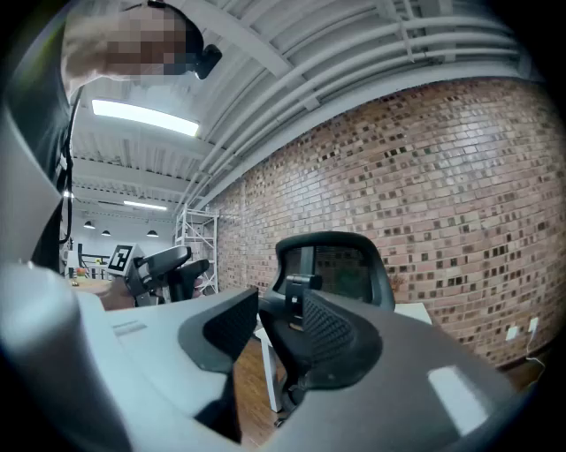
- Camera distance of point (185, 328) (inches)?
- 1.7 inches.
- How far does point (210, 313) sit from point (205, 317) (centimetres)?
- 0.4 centimetres.
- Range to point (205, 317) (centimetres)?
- 5.4 centimetres.
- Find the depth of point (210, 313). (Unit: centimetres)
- 5.8 centimetres.
